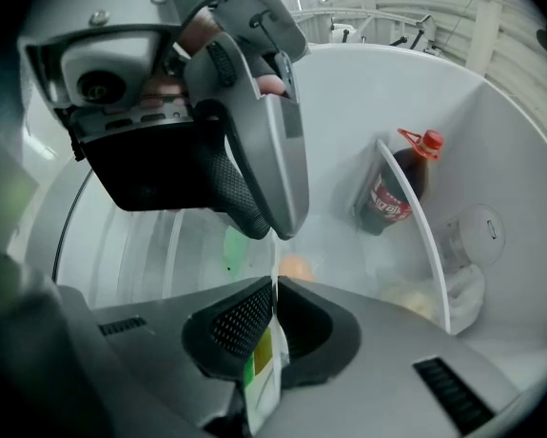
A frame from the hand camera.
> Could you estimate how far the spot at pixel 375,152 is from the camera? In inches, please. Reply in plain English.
The depth of the spot at pixel 375,152 is 8.7 in.
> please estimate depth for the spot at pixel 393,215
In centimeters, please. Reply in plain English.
From the viewpoint of this photo, the spot at pixel 393,215 is 24.0 cm away.
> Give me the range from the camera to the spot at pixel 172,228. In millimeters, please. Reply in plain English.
The spot at pixel 172,228 sits 219 mm from the camera.
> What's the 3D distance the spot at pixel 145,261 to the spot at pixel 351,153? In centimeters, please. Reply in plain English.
Taking depth into account, the spot at pixel 145,261 and the spot at pixel 351,153 are 39.3 cm apart.
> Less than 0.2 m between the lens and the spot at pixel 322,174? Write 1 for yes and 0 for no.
0
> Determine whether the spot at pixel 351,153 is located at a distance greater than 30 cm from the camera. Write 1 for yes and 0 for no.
0
